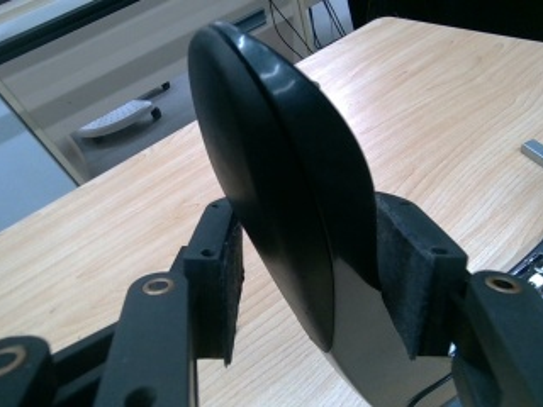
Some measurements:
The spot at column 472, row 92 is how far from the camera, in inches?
17.6 in
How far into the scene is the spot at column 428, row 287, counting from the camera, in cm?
7.1 cm
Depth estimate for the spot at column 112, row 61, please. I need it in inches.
53.0 in
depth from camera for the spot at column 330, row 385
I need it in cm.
25.9 cm
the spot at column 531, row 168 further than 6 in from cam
Yep
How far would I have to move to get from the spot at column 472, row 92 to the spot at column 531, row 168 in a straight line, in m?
0.146 m
